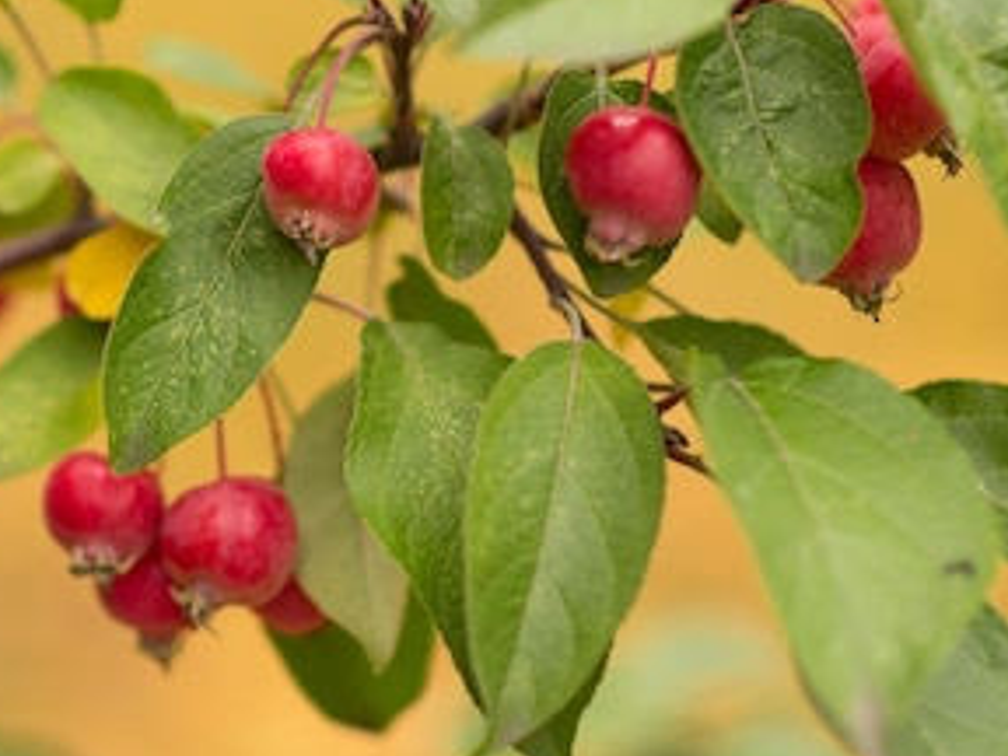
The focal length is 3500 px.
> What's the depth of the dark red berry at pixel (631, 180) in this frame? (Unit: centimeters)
37.9 cm
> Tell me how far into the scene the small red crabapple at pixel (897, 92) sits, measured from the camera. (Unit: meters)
0.391 m
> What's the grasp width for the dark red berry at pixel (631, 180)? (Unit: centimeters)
1.5 cm
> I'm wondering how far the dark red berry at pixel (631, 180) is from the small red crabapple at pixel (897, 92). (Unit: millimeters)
35 mm
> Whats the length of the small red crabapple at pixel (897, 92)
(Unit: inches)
0.9 in
